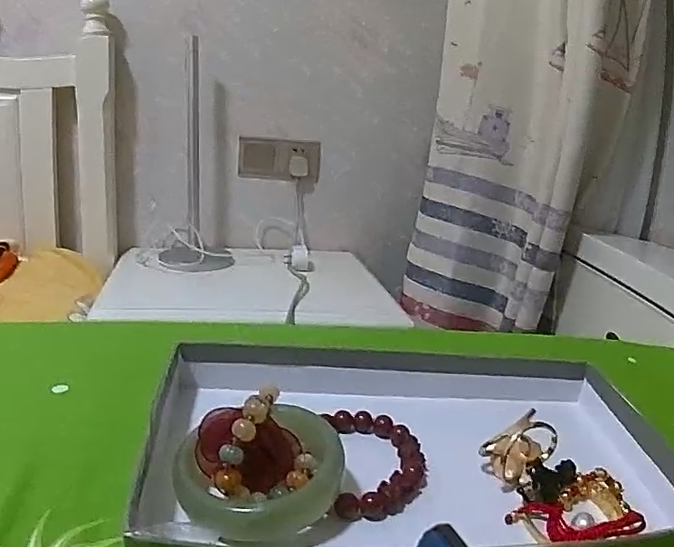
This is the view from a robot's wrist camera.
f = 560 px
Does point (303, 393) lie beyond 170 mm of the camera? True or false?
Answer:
True
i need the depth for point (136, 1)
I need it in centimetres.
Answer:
102.9 cm
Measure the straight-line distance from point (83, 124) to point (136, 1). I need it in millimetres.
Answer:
294 mm
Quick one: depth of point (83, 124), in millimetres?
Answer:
1030 mm
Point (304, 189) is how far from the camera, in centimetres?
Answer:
122.5 cm
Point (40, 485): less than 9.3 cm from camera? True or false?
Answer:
False
